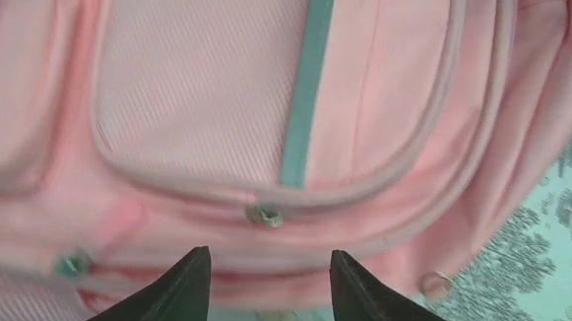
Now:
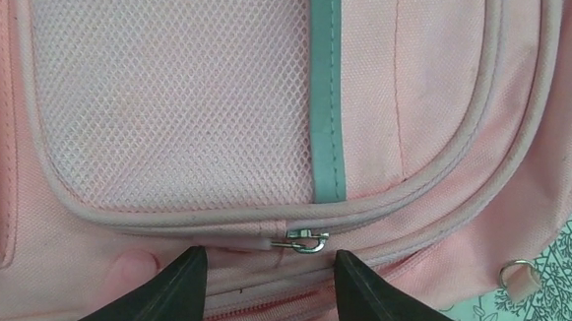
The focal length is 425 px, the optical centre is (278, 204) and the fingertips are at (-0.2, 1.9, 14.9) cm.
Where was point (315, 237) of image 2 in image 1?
[275, 212]
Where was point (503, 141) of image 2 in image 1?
[444, 178]
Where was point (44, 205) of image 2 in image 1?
[85, 150]
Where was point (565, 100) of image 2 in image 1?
[495, 154]
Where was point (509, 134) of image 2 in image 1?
[450, 173]
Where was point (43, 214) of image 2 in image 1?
[83, 156]
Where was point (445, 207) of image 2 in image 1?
[390, 220]
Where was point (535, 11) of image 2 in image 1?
[482, 84]
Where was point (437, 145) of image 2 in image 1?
[382, 158]
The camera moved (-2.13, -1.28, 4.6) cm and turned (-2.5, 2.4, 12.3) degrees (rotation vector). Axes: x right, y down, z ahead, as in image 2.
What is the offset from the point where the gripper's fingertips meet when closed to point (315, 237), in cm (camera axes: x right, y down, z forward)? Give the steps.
In image 1: (275, 212)
Lens distortion: small
With the camera's turn undone = (275, 212) rotated by (2.5, -2.4, -12.3) degrees = (257, 196)
Parallax in x = 257 − 315 = -58 px
Pixels from centre = 257 − 278 = -21 px
Depth = (focal length × move right − pixels from centre × move ahead) / parallax = (425 × (-2.13) − (-21) × 4.6) / (-58) = (-905.25 − (-96.6)) / (-58) = -808.65 / (-58) = 13.9 cm
Right of the camera = (x − centre x) × depth / focal length = (315 − 278) × 13.9 / 425 = 1.2 cm
Down from the camera = (y − centre y) × depth / focal length = (237 − 204) × 13.9 / 425 = 1.1 cm
Offset = (right, down, depth) − fingertips = (1.2, 1.1, 13.9) − (-0.2, 1.9, 14.9) = (1.4, -0.8, -1.0) cm
Would closing now pinch that exact spot? maybe
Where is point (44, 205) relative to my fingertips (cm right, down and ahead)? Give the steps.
In image 1: (85, 150)
Lens distortion: small
With the camera's turn undone = (85, 150) rotated by (2.5, -2.4, -12.3) degrees = (53, 175)
Parallax in y = 175 − 205 = -30 px
Pixels from centre = 175 − 204 = -29 px
Depth = (focal length × move down − pixels from centre × move ahead) / parallax = (425 × (-1.28) − (-29) × 4.6) / (-30) = (-544 − (-133.4)) / (-30) = -410.6 / (-30) = 13.7 cm
Right of the camera = (x − centre x) × depth / focal length = (44 − 278) × 13.7 / 425 = -7.5 cm
Down from the camera = (y − centre y) × depth / focal length = (205 − 204) × 13.7 / 425 = 0.0 cm
Offset = (right, down, depth) − fingertips = (-7.5, 0.0, 13.7) − (-0.2, 1.9, 14.9) = (-7.3, -1.9, -1.2) cm
Would closing now pinch that exact spot? no
